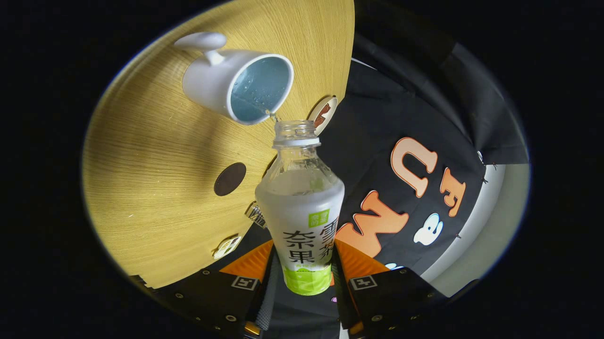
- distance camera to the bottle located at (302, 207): 82 mm.
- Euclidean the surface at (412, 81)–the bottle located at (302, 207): 1176 mm.
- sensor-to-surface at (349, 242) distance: 680 mm.
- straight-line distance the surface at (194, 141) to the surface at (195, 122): 41 mm.
